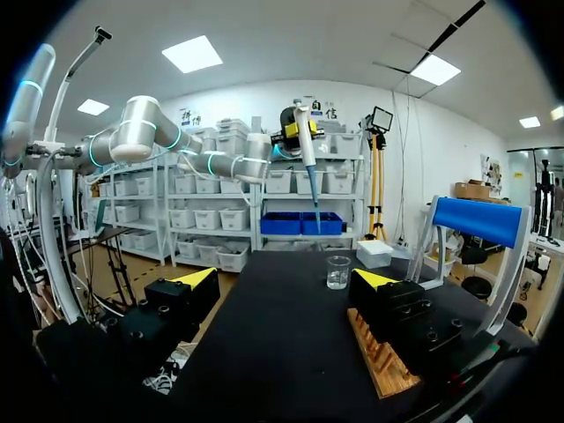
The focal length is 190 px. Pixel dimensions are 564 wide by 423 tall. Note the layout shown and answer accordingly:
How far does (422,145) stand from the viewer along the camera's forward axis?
2.287 metres

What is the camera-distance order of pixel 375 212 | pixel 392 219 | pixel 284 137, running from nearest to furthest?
pixel 284 137 < pixel 375 212 < pixel 392 219

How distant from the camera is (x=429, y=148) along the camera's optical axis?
2283 mm

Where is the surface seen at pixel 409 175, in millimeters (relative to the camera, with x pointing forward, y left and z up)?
(2347, -1870, 461)

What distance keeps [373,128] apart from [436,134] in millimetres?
1930

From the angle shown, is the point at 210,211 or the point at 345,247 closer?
the point at 210,211

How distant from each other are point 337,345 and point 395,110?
10.084ft

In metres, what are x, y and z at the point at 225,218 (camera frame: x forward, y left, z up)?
(2.007, 0.680, -0.132)

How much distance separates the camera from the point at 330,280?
0.480 metres

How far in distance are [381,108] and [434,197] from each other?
4.984 feet

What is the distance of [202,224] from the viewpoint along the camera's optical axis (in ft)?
6.644

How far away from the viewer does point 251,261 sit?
2.241 feet

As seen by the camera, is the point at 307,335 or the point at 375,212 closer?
the point at 307,335

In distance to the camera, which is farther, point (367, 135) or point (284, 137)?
point (367, 135)

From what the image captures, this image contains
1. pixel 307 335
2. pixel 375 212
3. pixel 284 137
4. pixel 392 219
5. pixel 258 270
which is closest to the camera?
pixel 307 335

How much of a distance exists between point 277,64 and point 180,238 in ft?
8.875

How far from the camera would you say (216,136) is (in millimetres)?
1917

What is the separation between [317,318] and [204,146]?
2.036 metres

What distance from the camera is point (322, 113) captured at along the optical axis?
2.302 meters

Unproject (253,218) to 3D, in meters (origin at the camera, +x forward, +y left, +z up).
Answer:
(1.951, 0.345, -0.125)

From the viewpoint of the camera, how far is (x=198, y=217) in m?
2.006

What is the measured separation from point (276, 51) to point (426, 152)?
8.686ft

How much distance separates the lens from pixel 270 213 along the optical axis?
7.879 ft
